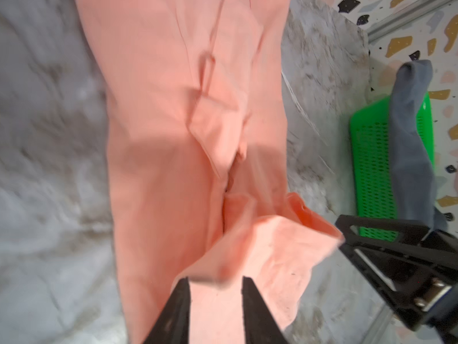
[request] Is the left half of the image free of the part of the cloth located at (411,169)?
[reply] yes
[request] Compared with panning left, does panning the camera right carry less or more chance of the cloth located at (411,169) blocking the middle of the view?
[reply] more
